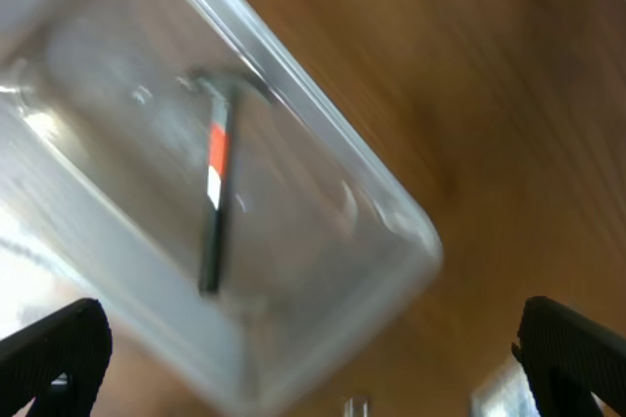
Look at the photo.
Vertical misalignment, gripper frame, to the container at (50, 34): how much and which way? Looks like 1.2 inches up.
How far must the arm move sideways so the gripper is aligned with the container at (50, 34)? Close to 7.6 inches left.
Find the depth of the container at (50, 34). 12.8 inches, roughly.
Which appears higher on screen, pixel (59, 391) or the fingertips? The fingertips are higher in the photo.
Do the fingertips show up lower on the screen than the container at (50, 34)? Yes.
